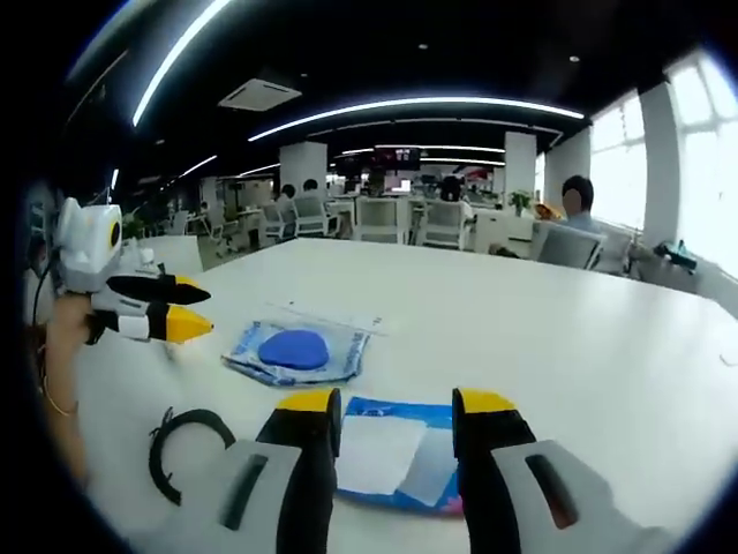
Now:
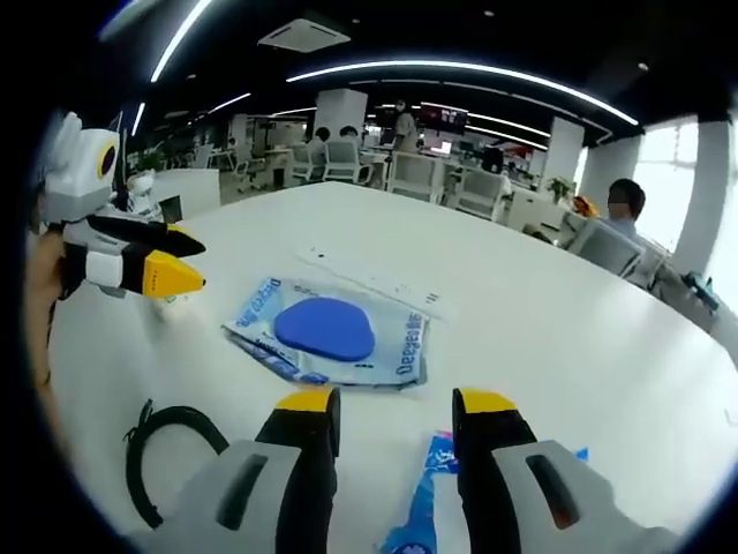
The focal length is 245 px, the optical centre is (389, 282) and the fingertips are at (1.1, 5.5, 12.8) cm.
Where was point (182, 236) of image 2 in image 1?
[190, 287]
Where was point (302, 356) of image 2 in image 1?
[278, 368]
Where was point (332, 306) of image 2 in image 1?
[298, 335]
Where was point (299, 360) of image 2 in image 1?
[276, 371]
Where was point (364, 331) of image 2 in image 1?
[321, 349]
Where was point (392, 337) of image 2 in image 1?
[341, 350]
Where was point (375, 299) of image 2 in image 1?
[330, 327]
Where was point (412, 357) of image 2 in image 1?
[353, 359]
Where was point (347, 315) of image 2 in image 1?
[309, 340]
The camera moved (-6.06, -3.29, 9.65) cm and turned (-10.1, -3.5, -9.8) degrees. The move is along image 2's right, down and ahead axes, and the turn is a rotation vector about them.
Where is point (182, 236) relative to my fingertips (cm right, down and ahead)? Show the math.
Match in image 1: (190, 287)
Lens distortion: too large to triangulate
Estimated depth ≈ 16.0 cm
Right of the camera ≈ -18.7 cm
Down from the camera ≈ -4.2 cm
Offset = (right, down, depth) − fingertips = (-18.7, -4.2, 16.0) − (1.1, 5.5, 12.8) = (-19.8, -9.7, 3.2) cm
If I closed now, would that point be between the fingertips? no
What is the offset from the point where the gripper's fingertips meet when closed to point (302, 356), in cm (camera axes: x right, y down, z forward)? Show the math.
Match in image 1: (278, 368)
Lens distortion: too large to triangulate
Estimated depth ≈ 22.1 cm
Right of the camera ≈ -8.4 cm
Down from the camera ≈ 7.2 cm
Offset = (right, down, depth) − fingertips = (-8.4, 7.2, 22.1) − (1.1, 5.5, 12.8) = (-9.5, 1.7, 9.3) cm
If I closed now, would that point be between the fingertips? no
